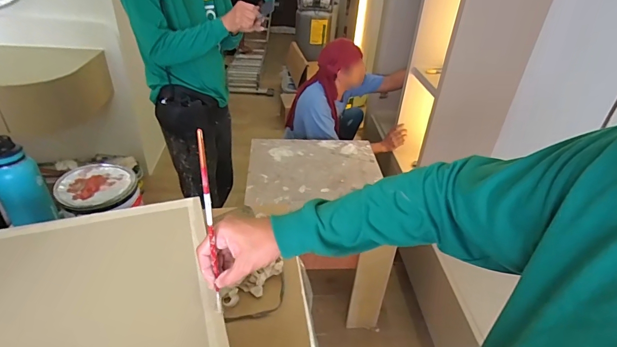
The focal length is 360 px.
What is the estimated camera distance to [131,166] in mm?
2183

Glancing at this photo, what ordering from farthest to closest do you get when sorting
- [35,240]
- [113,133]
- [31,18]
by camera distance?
[113,133]
[31,18]
[35,240]

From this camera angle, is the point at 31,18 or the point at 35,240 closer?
the point at 35,240

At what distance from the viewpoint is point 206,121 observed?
141.1cm

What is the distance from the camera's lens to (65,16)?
1.823 metres

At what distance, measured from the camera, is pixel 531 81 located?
1452 millimetres

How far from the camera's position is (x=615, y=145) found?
250 mm

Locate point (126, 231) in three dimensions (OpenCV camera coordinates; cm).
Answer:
(-33.3, 10.7, 66.8)

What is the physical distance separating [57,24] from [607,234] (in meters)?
2.302

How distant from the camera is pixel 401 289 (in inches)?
67.63

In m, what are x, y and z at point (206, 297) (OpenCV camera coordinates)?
(-0.152, 0.185, 0.542)

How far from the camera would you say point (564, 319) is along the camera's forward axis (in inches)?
10.26

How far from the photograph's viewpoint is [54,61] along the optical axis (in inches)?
75.05

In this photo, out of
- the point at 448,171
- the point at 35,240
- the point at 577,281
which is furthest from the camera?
the point at 35,240

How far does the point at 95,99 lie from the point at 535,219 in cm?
233.0

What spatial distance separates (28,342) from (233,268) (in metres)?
0.322

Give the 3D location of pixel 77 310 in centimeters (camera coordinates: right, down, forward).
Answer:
(-36.0, 21.4, 56.7)

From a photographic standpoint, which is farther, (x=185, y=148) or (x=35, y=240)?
(x=185, y=148)

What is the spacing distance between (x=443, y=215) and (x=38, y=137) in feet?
7.732

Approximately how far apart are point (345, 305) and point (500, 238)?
1432mm

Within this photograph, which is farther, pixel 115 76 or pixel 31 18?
pixel 115 76

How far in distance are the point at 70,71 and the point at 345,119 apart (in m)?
1.571

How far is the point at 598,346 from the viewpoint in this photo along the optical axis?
23.0 centimetres
